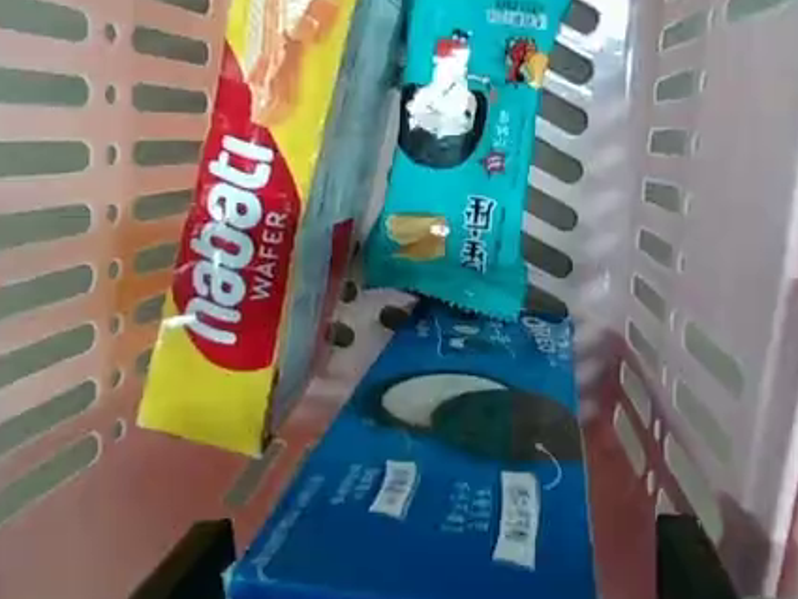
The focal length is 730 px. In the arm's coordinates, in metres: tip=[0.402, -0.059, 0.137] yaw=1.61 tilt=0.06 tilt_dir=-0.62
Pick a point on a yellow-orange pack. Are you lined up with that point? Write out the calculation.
Yellow-orange pack: pixel (273, 171)
Spot straight below the gripper: (452, 522)
Error right in the picture: about -0.046 m
Error up in the picture: about 0.074 m
Picture right, in the arm's axes = (cos(yaw), sin(yaw)) = (cos(1.61), sin(1.61)) = (-0.039, 0.999)
Picture up, in the arm's axes = (-sin(yaw), cos(yaw)) = (-0.999, -0.039)
Move = error right * picture right + error up * picture up = -0.046 * (-0.039, 0.999) + 0.074 * (-0.999, -0.039) = (-0.072, -0.049) m
New position = tip + move = (0.402, -0.059) + (-0.072, -0.049) = (0.330, -0.108) m
Length of the move = sqrt((-0.072)^2 + (-0.049)^2) = 0.087 m
Lined up (within 0.02 m)? 0.087 >= 0.02, so no
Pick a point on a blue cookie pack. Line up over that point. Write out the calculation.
Blue cookie pack: pixel (425, 528)
Spot straight below the gripper: (452, 522)
Error right in the picture: about -0.001 m
Error up in the picture: about 0.013 m
Picture right, in the arm's axes = (cos(yaw), sin(yaw)) = (cos(1.61), sin(1.61)) = (-0.039, 0.999)
Picture up, in the arm's axes = (-sin(yaw), cos(yaw)) = (-0.999, -0.039)
Move = error right * picture right + error up * picture up = -0.001 * (-0.039, 0.999) + 0.013 * (-0.999, -0.039) = (-0.013, -0.002) m
New position = tip + move = (0.402, -0.059) + (-0.013, -0.002) = (0.389, -0.061) m
Length of the move = sqrt((-0.013)^2 + (-0.002)^2) = 0.013 m
Already lined up (within 0.02 m)? 0.013 < 0.02, so yes
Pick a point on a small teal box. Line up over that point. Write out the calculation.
Small teal box: pixel (466, 113)
Spot straight below the gripper: (452, 522)
Error right in the picture: about -0.002 m
Error up in the picture: about 0.090 m
Picture right, in the arm's axes = (cos(yaw), sin(yaw)) = (cos(1.61), sin(1.61)) = (-0.039, 0.999)
Picture up, in the arm's axes = (-sin(yaw), cos(yaw)) = (-0.999, -0.039)
Move = error right * picture right + error up * picture up = -0.002 * (-0.039, 0.999) + 0.090 * (-0.999, -0.039) = (-0.090, -0.006) m
New position = tip + move = (0.402, -0.059) + (-0.090, -0.006) = (0.312, -0.065) m
Length of the move = sqrt((-0.090)^2 + (-0.006)^2) = 0.090 m
Already lined up (within 0.02 m)? 0.090 >= 0.02, so no
